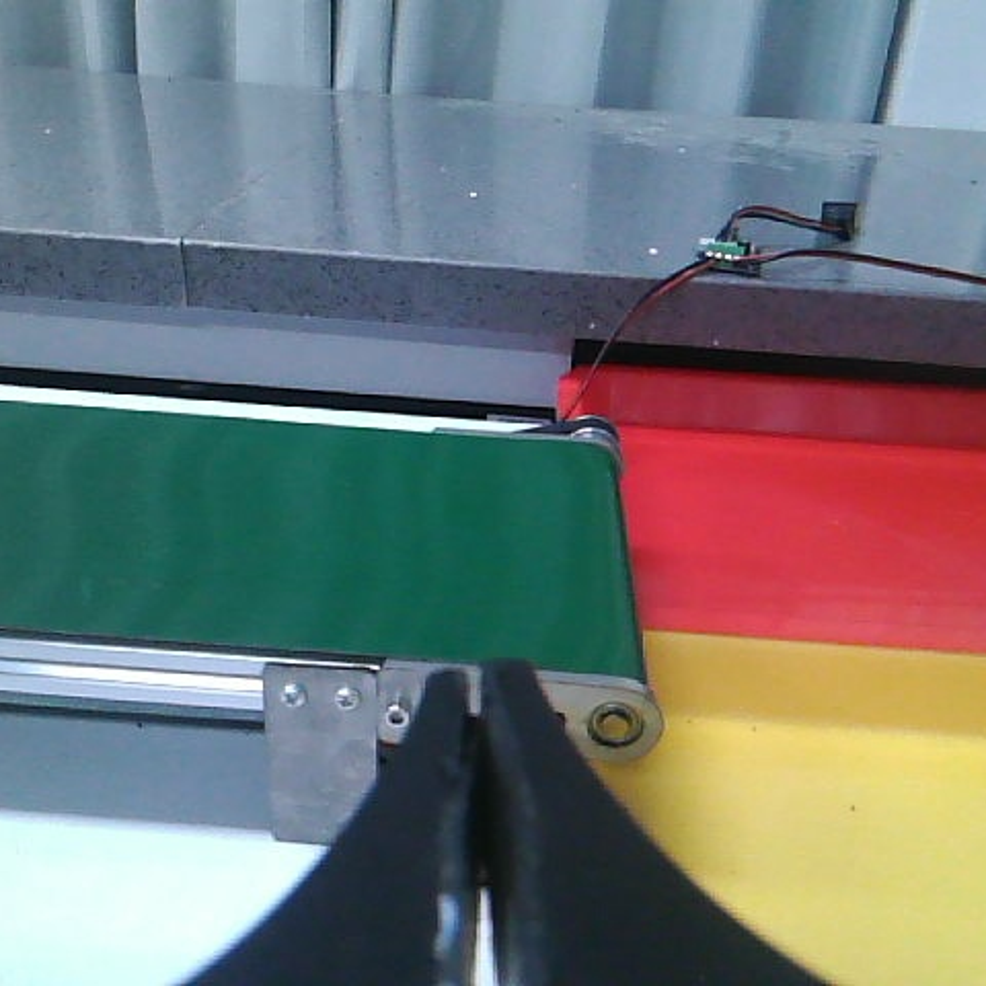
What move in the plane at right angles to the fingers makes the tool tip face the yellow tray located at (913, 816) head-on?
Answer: 14.1 cm to the right / 15.4 cm down
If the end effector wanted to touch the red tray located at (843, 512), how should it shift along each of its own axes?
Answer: 18.3 cm to the right / 12.9 cm down / 37.6 cm forward
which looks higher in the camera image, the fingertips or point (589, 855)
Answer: the fingertips
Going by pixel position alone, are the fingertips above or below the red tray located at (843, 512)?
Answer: below
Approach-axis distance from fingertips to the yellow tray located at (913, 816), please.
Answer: 17.7 cm
